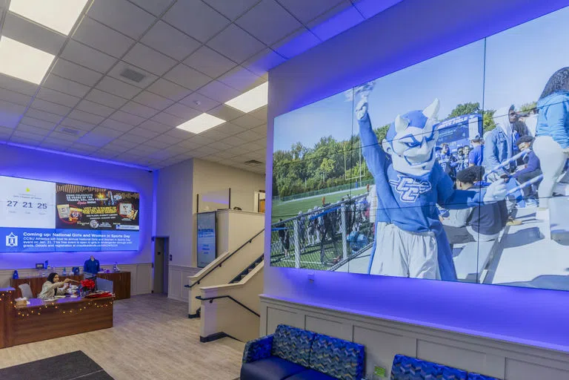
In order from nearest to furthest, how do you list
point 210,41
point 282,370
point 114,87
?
point 282,370 → point 210,41 → point 114,87

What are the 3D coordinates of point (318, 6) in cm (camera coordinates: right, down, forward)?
(37, -203, 349)

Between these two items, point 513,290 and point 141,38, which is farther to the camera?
point 141,38

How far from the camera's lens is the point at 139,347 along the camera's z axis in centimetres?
537

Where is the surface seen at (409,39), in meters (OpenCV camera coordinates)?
(1.30, -1.57, 3.29)

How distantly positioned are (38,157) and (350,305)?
381 inches

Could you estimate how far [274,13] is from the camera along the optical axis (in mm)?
3574

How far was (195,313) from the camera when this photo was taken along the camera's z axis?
24.6ft

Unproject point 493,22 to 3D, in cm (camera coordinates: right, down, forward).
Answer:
(179, -143, 270)

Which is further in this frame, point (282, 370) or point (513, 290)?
point (282, 370)

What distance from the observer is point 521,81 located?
248 cm

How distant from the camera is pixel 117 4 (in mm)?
3402

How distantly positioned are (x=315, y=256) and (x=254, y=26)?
2.89m

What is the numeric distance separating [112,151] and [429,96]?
28.2 ft

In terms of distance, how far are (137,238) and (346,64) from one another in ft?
31.1

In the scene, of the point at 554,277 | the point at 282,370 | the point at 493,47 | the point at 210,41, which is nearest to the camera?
the point at 554,277

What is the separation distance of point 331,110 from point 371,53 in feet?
2.54

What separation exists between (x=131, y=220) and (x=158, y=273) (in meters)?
2.09

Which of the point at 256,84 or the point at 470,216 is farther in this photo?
the point at 256,84

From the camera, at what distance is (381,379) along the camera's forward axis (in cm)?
313

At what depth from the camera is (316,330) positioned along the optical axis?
3756mm

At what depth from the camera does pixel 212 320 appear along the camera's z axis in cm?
580

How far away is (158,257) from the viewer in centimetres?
1110
